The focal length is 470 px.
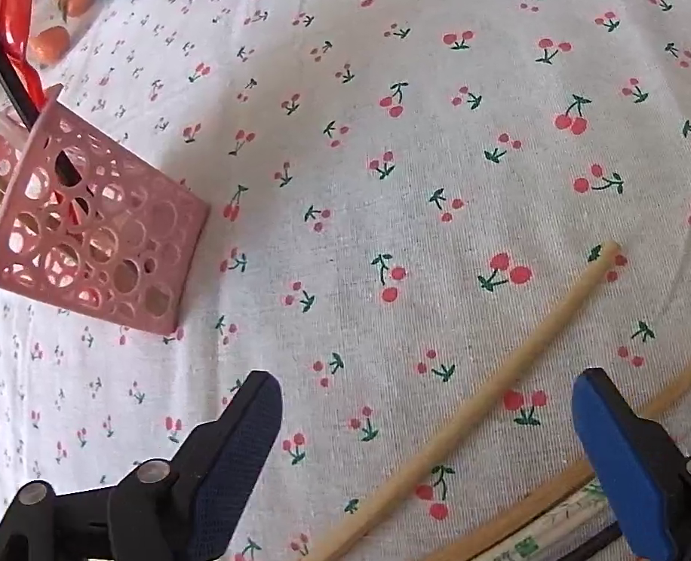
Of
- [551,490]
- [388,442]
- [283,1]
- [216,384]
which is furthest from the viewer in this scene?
[283,1]

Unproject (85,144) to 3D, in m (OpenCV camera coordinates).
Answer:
(-0.101, -0.049, 0.152)

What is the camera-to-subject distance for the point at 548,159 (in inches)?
5.88

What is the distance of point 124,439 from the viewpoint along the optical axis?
209 millimetres

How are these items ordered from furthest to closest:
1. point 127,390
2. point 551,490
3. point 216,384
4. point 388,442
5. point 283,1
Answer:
point 283,1 > point 127,390 > point 216,384 > point 388,442 > point 551,490

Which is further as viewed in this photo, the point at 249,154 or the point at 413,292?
the point at 249,154

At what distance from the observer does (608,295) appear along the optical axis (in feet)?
0.424

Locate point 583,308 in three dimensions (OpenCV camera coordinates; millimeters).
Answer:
(74, 9, 132)

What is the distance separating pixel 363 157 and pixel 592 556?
0.168m

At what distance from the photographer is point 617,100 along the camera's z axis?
14.1 centimetres

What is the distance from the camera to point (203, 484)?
7.5cm

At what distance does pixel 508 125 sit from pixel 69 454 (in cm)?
28.9

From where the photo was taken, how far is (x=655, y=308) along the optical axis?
12.1cm

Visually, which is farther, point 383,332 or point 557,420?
point 383,332

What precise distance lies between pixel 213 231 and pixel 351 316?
0.279 ft

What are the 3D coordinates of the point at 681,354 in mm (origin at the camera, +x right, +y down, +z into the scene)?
(100, 25, 113)

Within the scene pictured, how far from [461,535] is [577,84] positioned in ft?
0.550

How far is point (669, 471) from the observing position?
0.063 meters

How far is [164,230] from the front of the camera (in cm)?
19.7

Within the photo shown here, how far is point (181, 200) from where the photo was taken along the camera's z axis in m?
0.203

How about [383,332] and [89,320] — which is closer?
[383,332]

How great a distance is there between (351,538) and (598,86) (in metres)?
0.190

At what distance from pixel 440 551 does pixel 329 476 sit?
0.156 feet
